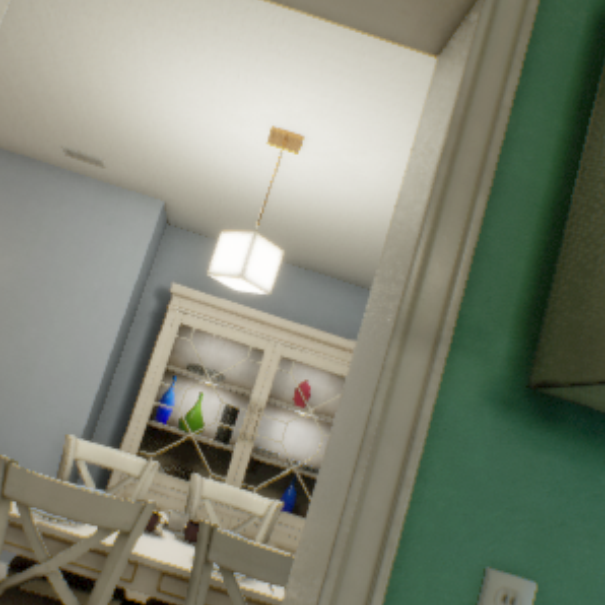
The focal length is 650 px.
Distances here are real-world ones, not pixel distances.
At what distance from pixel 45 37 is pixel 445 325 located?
226cm

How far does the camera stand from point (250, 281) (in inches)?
103

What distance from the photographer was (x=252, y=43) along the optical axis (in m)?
2.23

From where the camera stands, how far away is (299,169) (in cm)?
314

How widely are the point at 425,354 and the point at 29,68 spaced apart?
2.59 m

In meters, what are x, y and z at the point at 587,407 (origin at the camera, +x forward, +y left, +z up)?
(1.08, -0.44, -0.17)

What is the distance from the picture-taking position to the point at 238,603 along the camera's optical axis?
1.83 meters

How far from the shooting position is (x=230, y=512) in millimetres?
3981

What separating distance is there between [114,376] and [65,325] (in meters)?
0.65

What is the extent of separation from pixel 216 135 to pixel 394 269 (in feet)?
6.81

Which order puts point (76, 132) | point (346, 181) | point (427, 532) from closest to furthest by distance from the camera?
point (427, 532) → point (346, 181) → point (76, 132)

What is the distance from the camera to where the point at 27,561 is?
2.50 m

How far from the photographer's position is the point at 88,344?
3.98 m

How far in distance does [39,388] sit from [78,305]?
1.87 ft

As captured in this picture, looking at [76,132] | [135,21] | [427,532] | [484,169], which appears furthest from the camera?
[76,132]

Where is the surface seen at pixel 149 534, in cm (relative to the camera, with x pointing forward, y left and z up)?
(238, 58, -87)

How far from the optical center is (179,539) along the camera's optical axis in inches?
98.3

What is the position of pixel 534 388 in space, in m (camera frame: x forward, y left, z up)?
(1.06, -0.36, -0.14)

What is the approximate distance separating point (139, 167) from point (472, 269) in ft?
9.84

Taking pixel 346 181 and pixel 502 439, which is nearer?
pixel 502 439

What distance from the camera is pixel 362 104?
2.43 metres

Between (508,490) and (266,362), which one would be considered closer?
(508,490)
